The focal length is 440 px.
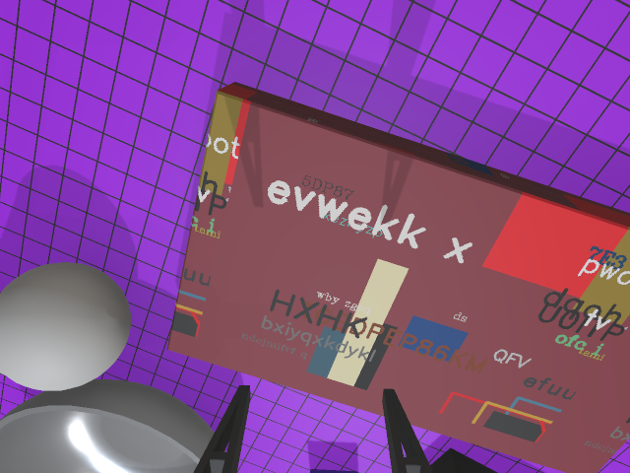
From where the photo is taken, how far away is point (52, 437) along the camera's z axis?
0.797 feet

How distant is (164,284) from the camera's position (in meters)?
0.207

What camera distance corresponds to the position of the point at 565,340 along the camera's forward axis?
16.9 cm

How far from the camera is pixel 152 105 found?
0.562 feet

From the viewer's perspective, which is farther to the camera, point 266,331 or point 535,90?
point 266,331

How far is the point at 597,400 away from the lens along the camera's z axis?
0.591 feet

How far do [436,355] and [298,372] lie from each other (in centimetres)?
5.8

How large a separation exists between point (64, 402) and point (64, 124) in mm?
116

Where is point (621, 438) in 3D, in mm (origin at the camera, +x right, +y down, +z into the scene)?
(129, 85, 187)

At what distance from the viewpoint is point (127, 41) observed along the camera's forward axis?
0.162m

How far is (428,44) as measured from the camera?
0.152m

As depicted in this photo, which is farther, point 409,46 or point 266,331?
point 266,331

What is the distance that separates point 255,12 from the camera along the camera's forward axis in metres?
0.153

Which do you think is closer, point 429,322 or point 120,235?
point 429,322

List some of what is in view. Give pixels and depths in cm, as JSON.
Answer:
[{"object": "bowl", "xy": [102, 435], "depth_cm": 25.3}, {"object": "box", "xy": [408, 283], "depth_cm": 16.6}, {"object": "bulb", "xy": [61, 326], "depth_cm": 16.6}]

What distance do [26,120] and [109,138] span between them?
0.035 metres

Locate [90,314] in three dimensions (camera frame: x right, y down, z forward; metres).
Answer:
(-0.088, 0.030, 0.173)

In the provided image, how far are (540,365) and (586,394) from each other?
0.080 ft
